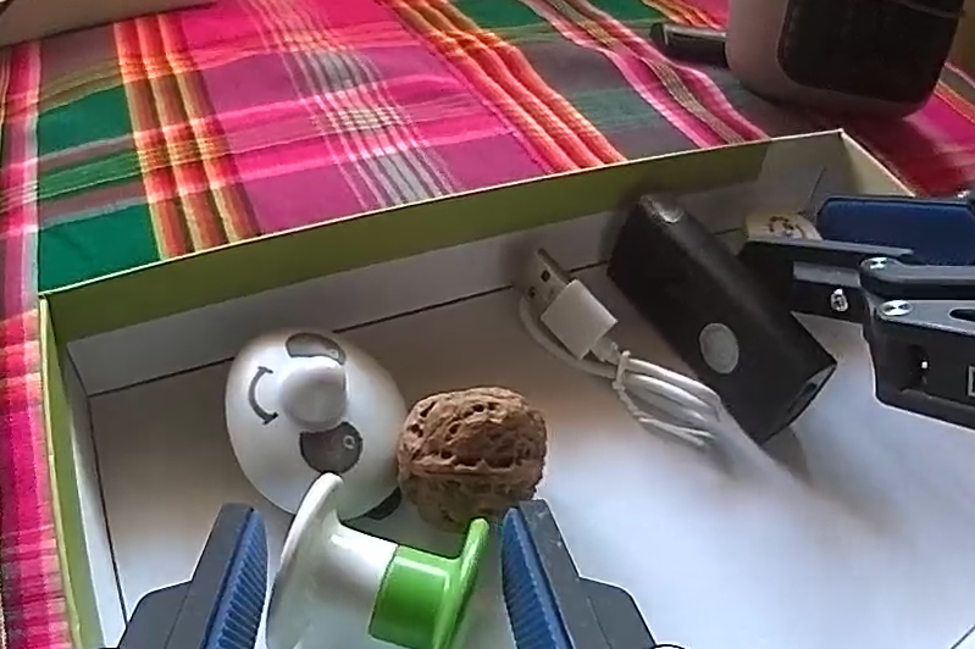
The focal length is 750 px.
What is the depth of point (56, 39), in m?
0.307
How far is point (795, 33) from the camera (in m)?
0.252
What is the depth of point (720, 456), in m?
0.164
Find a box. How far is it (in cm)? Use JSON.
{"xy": [89, 333], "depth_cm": 15.9}
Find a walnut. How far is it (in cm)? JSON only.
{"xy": [474, 461], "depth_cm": 13.5}
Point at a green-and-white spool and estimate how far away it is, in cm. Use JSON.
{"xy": [376, 583], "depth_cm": 11.6}
